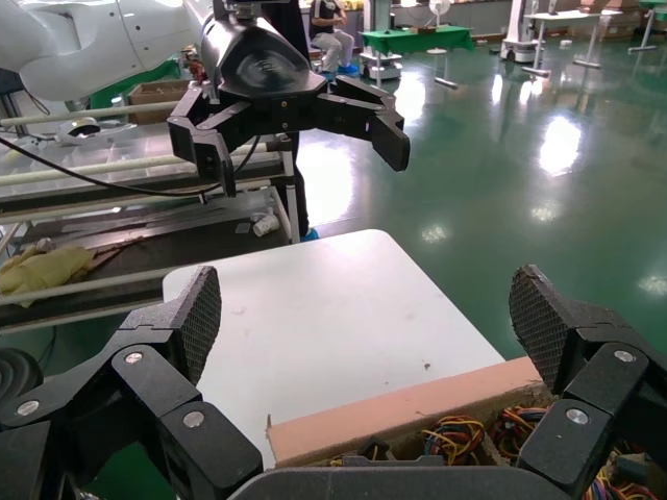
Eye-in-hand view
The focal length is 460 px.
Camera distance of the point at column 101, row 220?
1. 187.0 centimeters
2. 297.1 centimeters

1. 187.0 centimeters

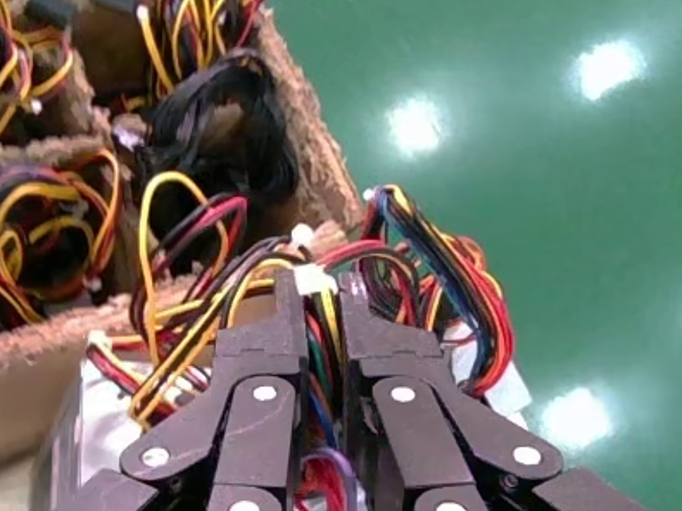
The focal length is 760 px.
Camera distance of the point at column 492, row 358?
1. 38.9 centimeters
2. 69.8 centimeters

1. 38.9 centimeters

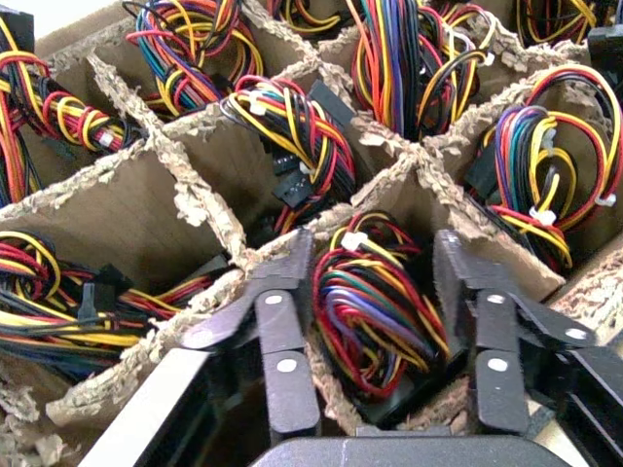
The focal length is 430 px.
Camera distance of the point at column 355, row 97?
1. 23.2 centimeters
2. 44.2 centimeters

1. 23.2 centimeters

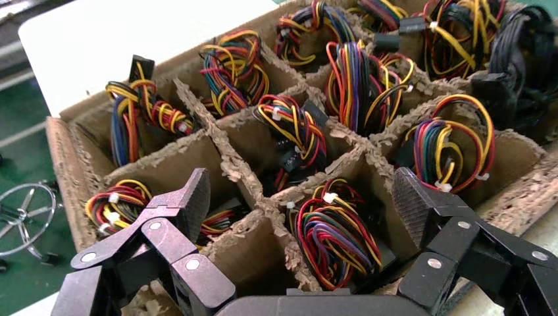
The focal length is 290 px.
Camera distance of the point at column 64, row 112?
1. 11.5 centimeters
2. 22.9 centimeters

2. 22.9 centimeters

